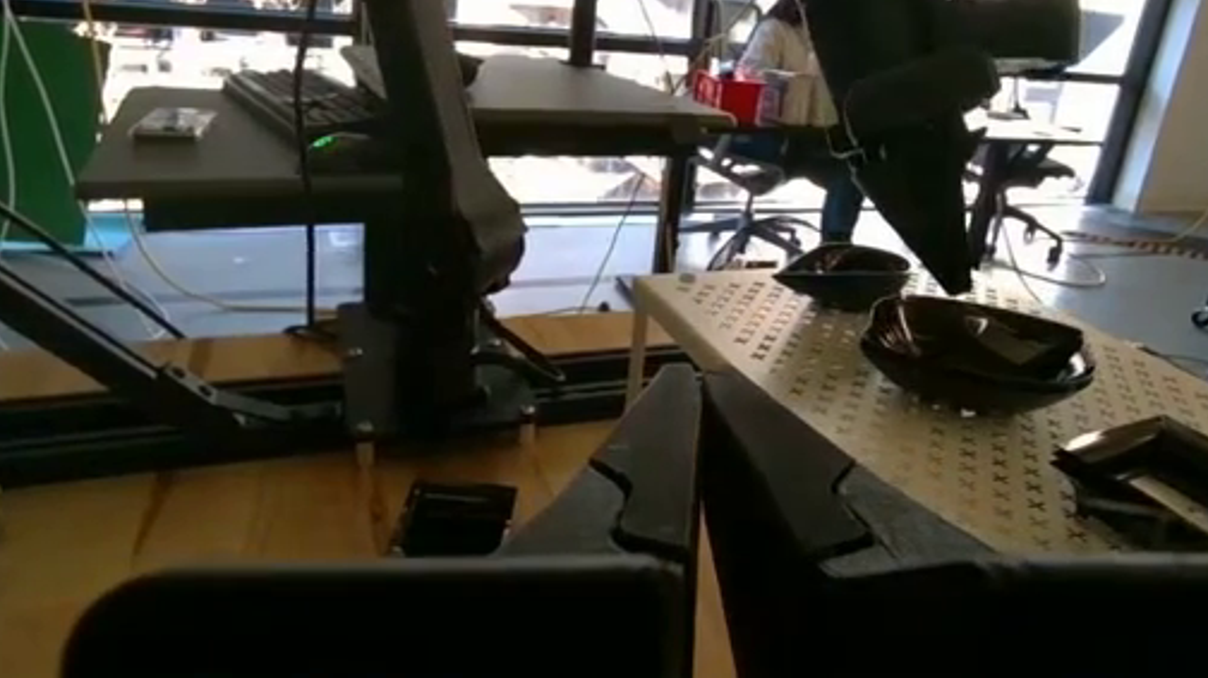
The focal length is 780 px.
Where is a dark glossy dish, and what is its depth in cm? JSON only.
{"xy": [981, 358], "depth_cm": 31.7}
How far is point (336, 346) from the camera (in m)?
0.63
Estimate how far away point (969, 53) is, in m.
0.29
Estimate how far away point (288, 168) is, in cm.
89.3
